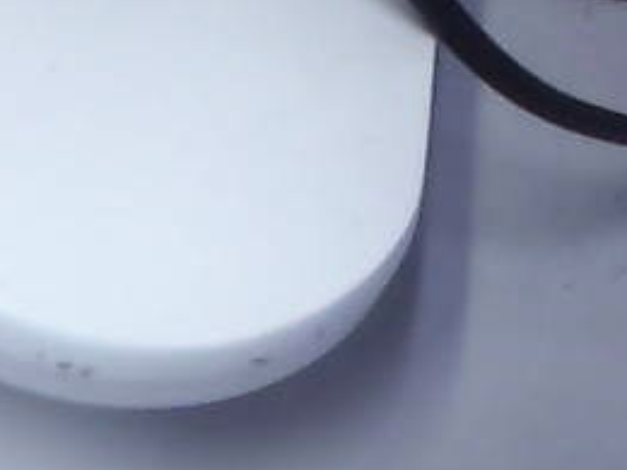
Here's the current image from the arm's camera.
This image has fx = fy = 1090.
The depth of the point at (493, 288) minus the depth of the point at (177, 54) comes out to 6.5 centimetres.
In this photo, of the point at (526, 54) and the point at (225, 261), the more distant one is the point at (526, 54).
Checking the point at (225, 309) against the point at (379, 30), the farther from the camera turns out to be the point at (379, 30).
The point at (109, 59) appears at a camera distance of 17.7 centimetres.
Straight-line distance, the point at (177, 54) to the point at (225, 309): 4.9 centimetres.
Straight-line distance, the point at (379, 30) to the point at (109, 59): 5.3 centimetres.
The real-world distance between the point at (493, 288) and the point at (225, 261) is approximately 9.9 centimetres.
